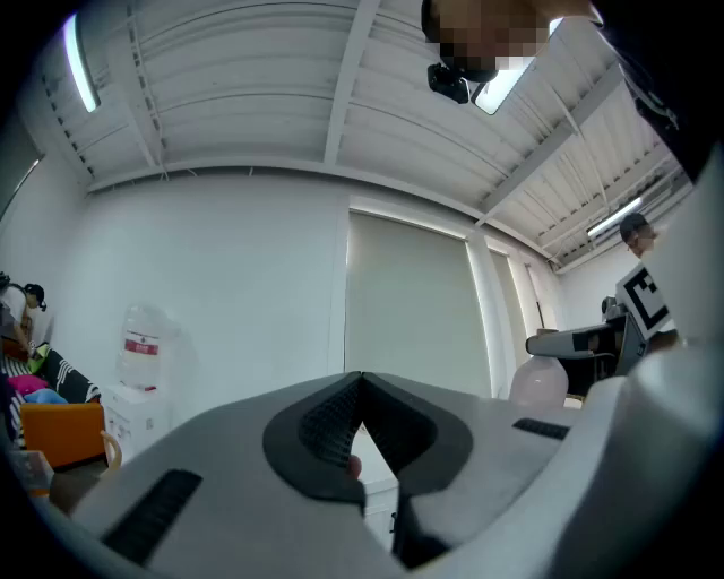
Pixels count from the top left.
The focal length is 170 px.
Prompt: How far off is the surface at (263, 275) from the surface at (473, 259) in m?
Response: 2.28 m.

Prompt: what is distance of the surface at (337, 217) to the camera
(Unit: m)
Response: 1.37 m.

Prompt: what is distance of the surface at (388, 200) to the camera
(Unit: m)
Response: 1.62 m.

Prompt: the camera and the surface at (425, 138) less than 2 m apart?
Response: Yes.

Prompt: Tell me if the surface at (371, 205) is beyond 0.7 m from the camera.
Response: Yes.

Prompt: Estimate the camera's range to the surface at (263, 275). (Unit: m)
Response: 1.03 m.

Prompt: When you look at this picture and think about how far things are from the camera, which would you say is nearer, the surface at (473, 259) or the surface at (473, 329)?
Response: The surface at (473, 329).

